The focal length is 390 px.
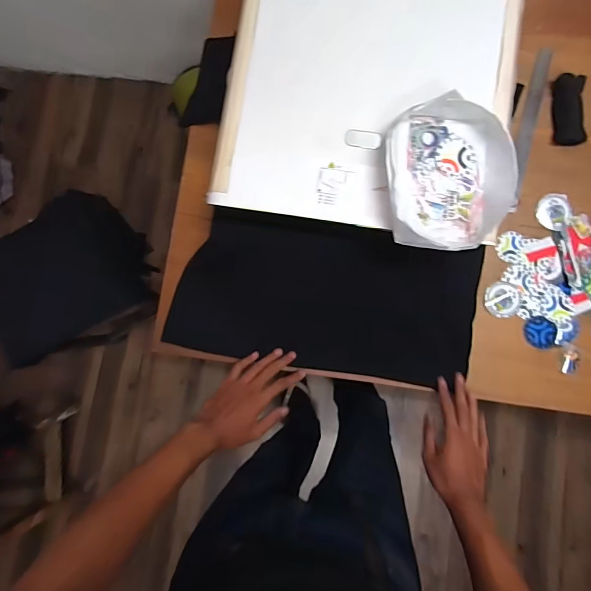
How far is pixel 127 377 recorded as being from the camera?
1.47 meters

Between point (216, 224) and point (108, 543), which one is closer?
point (108, 543)

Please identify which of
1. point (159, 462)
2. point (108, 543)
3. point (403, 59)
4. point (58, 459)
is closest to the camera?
point (108, 543)

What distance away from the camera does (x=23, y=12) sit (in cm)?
153.7

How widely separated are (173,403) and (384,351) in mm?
999

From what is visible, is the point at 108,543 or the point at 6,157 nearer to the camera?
the point at 108,543

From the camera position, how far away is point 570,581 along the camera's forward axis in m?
1.43

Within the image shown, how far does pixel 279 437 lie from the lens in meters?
1.29

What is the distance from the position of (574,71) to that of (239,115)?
618 millimetres

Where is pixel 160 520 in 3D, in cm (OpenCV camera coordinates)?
(-48.0, 78.5, 146.1)

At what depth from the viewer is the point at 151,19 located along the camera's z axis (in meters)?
1.87

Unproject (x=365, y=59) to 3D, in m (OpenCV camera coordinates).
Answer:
(0.103, -0.352, 0.543)

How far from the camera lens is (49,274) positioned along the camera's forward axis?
3.263 feet

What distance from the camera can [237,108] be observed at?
53.1 centimetres

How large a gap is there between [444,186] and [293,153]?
21.5 cm

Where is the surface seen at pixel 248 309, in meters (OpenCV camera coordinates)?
(-0.090, 0.022, 0.747)

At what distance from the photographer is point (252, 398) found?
1.991ft

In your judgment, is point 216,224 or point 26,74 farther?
point 26,74

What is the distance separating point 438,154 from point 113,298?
101.8 cm

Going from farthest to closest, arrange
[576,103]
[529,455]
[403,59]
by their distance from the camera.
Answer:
[529,455] → [576,103] → [403,59]

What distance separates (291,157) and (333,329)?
0.35 metres

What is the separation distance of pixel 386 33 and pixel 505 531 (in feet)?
5.30

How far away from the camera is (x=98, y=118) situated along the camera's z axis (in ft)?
5.10
